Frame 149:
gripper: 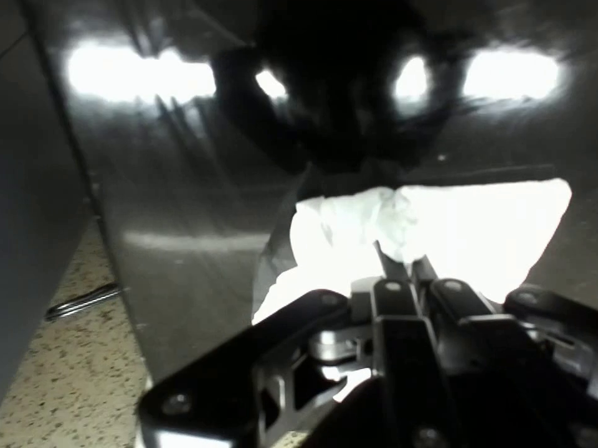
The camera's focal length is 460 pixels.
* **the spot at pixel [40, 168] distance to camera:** 304 mm.
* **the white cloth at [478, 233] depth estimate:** 165 mm.
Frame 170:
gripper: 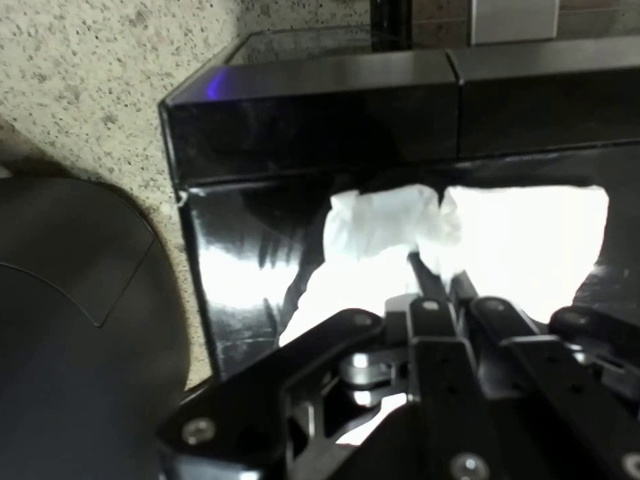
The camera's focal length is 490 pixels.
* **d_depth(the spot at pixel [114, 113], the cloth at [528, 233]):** 255 mm.
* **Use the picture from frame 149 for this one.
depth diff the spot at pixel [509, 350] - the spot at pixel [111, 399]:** -255 mm.
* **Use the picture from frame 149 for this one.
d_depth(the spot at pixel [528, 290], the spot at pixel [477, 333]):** 23 mm.
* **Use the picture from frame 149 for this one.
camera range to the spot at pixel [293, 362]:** 114 mm.
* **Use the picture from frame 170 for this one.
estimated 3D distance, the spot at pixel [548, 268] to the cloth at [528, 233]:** 17 mm.
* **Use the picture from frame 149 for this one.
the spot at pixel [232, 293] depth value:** 187 mm.
